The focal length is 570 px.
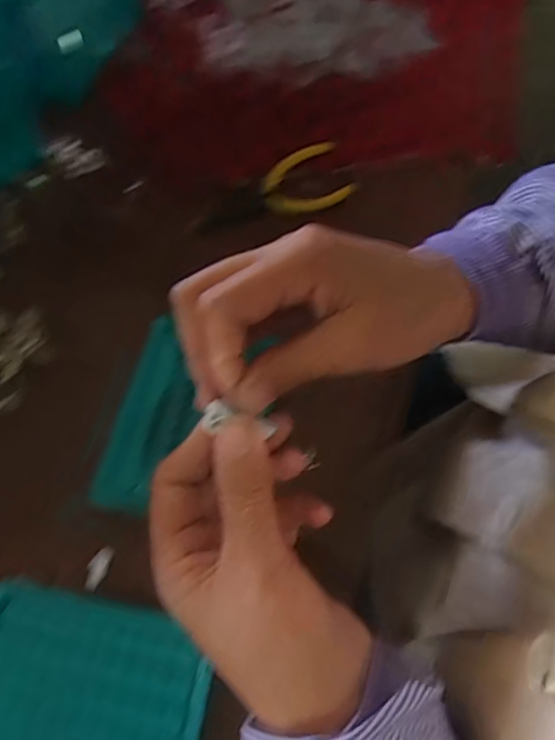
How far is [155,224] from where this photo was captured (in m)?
0.437

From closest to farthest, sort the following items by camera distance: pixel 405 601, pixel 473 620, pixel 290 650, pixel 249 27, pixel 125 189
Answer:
pixel 290 650
pixel 473 620
pixel 405 601
pixel 125 189
pixel 249 27

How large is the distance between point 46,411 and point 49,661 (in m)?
0.155

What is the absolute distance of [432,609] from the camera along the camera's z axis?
13.44 inches

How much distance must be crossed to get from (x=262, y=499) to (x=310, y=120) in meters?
0.347

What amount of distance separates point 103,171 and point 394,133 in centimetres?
23.0

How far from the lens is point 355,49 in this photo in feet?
1.603

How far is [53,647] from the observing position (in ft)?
1.060

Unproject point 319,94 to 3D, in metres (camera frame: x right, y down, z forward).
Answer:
(0.035, -0.228, 0.474)

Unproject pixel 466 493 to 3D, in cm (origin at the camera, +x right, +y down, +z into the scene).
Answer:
(11.9, 7.8, 36.0)

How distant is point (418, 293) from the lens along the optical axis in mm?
254

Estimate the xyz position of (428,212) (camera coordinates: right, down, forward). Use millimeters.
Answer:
(122, -127, 462)

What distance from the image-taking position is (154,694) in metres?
0.312

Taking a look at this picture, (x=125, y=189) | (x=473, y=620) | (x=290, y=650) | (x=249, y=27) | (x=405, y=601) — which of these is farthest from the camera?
(x=249, y=27)

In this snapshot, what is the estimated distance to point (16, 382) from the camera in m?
0.387

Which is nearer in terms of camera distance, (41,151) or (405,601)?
(405,601)

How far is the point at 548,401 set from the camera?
0.294 m

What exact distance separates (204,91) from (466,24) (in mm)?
251

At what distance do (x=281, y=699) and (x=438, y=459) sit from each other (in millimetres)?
237

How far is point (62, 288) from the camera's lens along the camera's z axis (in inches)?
15.80

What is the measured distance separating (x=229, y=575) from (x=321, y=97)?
0.398 metres

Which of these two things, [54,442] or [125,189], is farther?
[125,189]
